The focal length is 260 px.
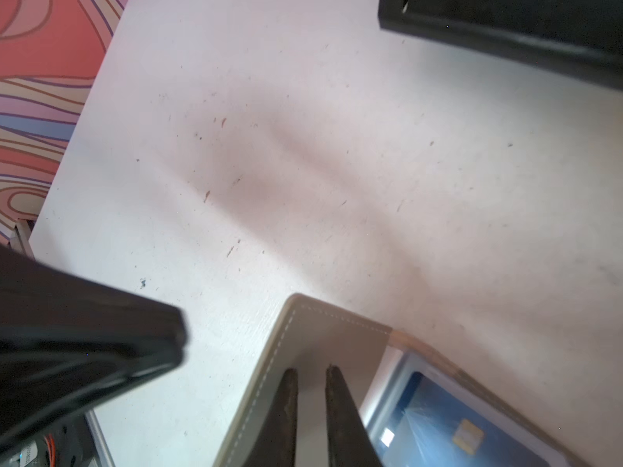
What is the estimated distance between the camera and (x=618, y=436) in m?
0.098

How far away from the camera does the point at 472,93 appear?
13.9 centimetres

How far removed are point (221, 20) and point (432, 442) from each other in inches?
13.75

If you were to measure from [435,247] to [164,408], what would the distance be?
0.774ft

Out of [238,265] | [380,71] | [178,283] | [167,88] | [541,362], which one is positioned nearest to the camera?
[541,362]

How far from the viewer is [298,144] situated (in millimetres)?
189

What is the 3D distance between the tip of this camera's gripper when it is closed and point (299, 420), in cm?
1.7

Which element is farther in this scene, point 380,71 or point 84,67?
point 84,67

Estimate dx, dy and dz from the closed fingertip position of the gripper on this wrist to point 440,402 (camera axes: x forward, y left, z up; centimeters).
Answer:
(2.4, -6.0, -2.1)

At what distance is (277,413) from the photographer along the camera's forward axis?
71mm

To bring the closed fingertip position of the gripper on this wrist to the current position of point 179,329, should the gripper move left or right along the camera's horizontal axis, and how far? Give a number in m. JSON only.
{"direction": "left", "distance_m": 0.037}

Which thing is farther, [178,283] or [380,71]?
[178,283]

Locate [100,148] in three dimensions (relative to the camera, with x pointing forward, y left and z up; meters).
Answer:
(0.340, 0.275, 0.104)

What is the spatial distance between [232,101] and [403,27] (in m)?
0.152

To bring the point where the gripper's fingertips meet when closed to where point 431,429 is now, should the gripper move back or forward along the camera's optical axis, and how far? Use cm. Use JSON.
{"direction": "forward", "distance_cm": 2.4}

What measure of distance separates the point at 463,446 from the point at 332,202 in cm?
13.0

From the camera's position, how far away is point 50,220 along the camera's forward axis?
382 mm

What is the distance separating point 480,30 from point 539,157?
60 mm

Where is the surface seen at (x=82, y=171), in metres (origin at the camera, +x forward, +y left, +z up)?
(0.356, 0.313, 0.079)

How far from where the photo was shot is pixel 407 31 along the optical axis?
135 millimetres

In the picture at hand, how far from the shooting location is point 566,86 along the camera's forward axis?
0.396ft

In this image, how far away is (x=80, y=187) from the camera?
35.0 centimetres

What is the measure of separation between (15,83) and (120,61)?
16.5 cm

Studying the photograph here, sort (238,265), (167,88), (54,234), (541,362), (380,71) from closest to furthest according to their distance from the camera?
(541,362) → (380,71) → (238,265) → (167,88) → (54,234)

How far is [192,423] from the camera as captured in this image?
19.6 centimetres

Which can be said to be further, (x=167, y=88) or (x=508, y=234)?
(x=167, y=88)

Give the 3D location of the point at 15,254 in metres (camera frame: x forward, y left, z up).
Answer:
(0.066, 0.075, -0.005)
